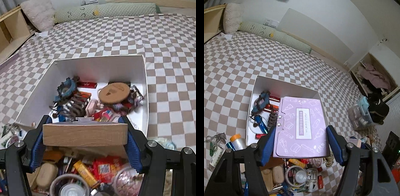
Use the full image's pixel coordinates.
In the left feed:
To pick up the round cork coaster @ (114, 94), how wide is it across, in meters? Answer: ~0.100 meters
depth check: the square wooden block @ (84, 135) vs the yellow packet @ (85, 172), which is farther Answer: the yellow packet
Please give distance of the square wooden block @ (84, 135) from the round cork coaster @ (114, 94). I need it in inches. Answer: ~12.0 inches
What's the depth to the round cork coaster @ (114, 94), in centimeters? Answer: ~38.5 centimeters
